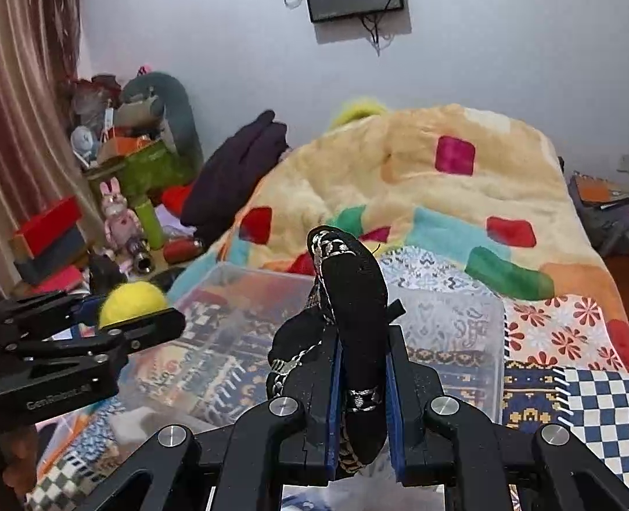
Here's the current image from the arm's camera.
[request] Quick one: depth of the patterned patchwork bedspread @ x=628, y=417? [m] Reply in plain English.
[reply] The camera is separated from the patterned patchwork bedspread @ x=628, y=417 by 0.177 metres.
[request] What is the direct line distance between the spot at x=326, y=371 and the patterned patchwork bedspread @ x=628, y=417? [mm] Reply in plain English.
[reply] Between the spot at x=326, y=371 and the patterned patchwork bedspread @ x=628, y=417, the distance is 270 millimetres.
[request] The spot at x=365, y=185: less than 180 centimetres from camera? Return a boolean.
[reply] True
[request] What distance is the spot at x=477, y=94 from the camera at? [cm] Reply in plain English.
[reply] The camera sees the spot at x=477, y=94 at a depth of 130.3 centimetres.
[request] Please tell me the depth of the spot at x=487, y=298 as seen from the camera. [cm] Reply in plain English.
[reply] In this image, the depth of the spot at x=487, y=298 is roughly 32.7 centimetres.
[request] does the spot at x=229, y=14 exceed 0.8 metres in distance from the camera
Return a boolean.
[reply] True
